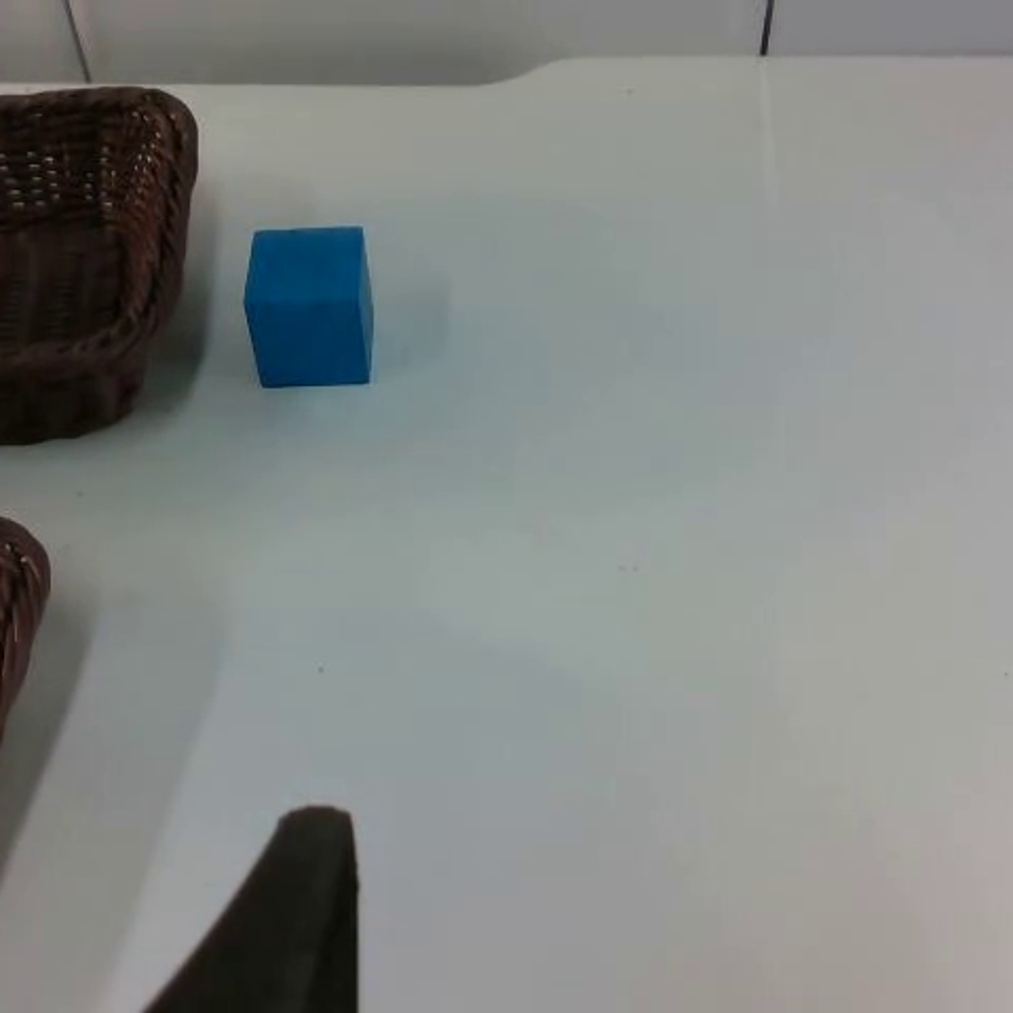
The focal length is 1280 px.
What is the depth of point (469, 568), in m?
0.499
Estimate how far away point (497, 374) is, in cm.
57.0
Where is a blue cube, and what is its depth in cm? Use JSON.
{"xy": [311, 307], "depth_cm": 53.7}
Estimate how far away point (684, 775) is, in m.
0.435
